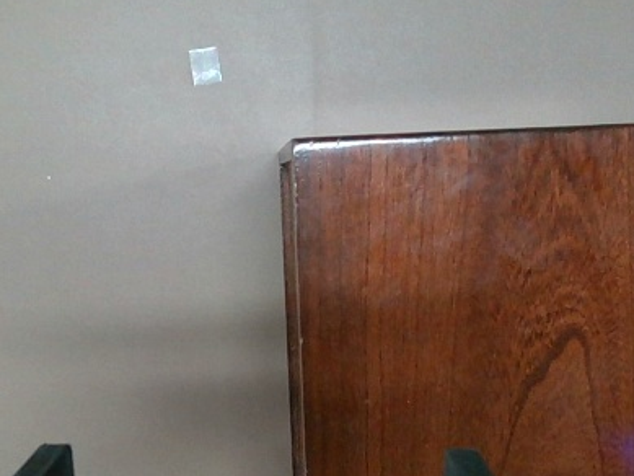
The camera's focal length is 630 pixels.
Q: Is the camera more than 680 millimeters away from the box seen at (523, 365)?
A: no
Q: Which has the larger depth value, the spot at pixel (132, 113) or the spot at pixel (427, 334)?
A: the spot at pixel (132, 113)
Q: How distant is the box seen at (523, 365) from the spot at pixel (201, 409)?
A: 304 millimeters
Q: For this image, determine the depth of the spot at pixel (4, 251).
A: 531 millimeters
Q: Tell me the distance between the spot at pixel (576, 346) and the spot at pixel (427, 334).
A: 87 millimeters
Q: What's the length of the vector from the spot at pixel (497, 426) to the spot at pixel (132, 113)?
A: 375 millimeters
